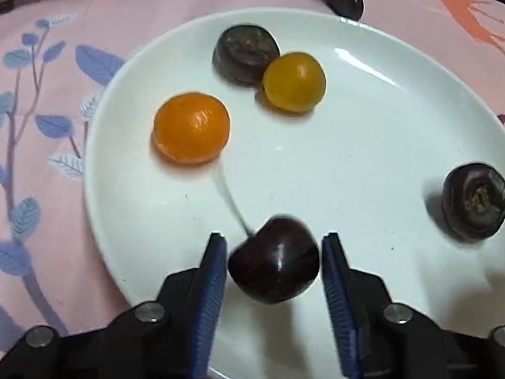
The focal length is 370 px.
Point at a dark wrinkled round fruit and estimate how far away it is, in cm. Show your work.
Pixel: (246, 53)
Endpoints: (226, 80), (261, 26)
Span in the image = sqrt((261 - 226)^2 + (80 - 26)^2) = 64 px
Actual span: about 4.2 cm
Distance = focal length * actual span / span in the image = 370 * 4.2 / 64 = 24.3 cm
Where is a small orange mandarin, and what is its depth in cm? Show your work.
Pixel: (192, 129)
Endpoints: (152, 129), (230, 129)
Span in the image = 230 - 152 = 78 px
Actual span: about 3.7 cm
Distance = focal length * actual span / span in the image = 370 * 3.7 / 78 = 17.6 cm
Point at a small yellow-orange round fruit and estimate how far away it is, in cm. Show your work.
Pixel: (294, 82)
Endpoints: (260, 83), (326, 83)
Span in the image = 326 - 260 = 66 px
Actual span: about 3.8 cm
Distance = focal length * actual span / span in the image = 370 * 3.8 / 66 = 21.3 cm
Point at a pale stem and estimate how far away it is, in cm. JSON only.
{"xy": [231, 203], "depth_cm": 18.0}
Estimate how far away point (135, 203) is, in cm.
15.7
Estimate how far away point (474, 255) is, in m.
0.184
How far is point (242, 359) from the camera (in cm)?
11.9
